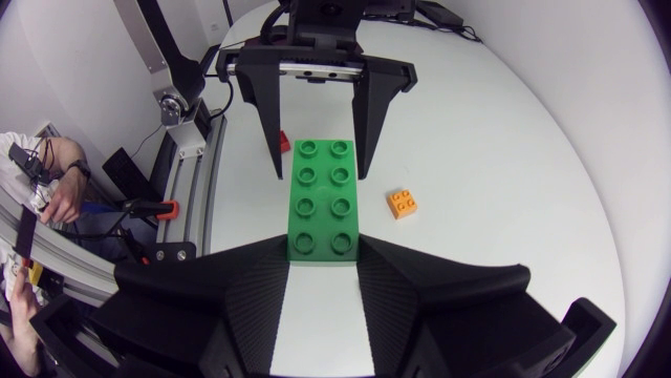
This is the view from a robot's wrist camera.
Question: Tell me the distance from the viewpoint to the dark green brick at (324, 200).
Answer: Approx. 11.4 centimeters

Question: The spot at pixel (370, 105) or the spot at pixel (193, 221), which one's closer?
Answer: The spot at pixel (370, 105)

Question: Which one is deeper in the image, the spot at pixel (494, 218) or the spot at pixel (427, 279)?
Answer: The spot at pixel (494, 218)

Question: Quick one: depth of the spot at pixel (463, 114)?
Answer: Approx. 43.8 centimeters

Question: Compute the norm of the vector from the spot at pixel (263, 141) to the dark green brick at (324, 200).
Answer: Approx. 33.6 centimeters

Question: Taking depth into account, what's the distance between the spot at pixel (427, 279) and the spot at pixel (193, 221)?
Answer: Approx. 32.7 centimeters

